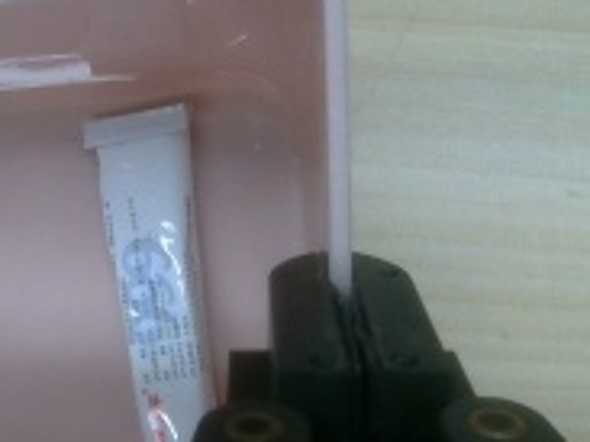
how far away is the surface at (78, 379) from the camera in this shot About 21.2 centimeters from the camera.
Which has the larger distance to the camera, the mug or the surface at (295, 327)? I can't tell, because I don't see any mug.
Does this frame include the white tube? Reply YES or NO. YES
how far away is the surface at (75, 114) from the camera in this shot The surface at (75, 114) sits about 21.6 centimeters away.
